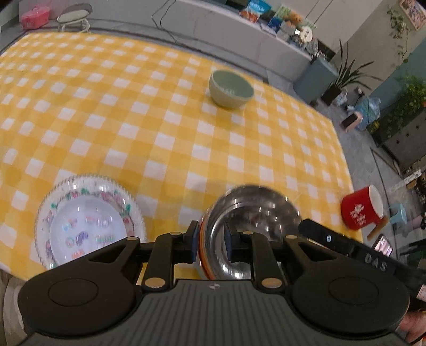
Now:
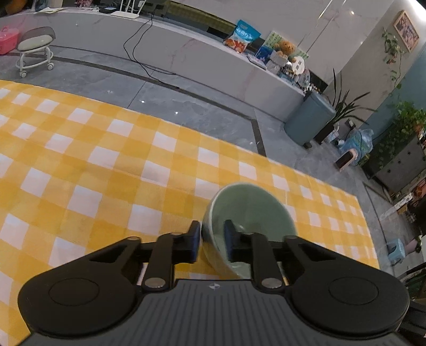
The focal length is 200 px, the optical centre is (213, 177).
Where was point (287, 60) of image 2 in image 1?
[296, 30]
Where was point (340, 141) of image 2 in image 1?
[349, 107]
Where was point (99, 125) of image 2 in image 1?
[159, 54]
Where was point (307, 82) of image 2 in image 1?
[315, 49]
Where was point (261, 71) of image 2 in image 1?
[272, 39]
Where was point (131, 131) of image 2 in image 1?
[176, 57]
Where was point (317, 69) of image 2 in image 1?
[324, 39]
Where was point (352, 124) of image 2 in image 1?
[360, 92]
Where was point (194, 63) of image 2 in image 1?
[213, 30]
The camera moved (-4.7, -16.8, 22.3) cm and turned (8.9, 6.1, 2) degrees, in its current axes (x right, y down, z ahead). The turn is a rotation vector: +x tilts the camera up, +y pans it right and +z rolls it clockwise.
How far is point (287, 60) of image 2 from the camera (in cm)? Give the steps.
Match in image 1: (296, 30)
Lens distortion: too large to triangulate
Estimated depth ~ 122.6 cm
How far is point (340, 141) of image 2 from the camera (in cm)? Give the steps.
Match in image 1: (349, 107)
Lens distortion: too large to triangulate
Estimated depth ~ 179.6 cm
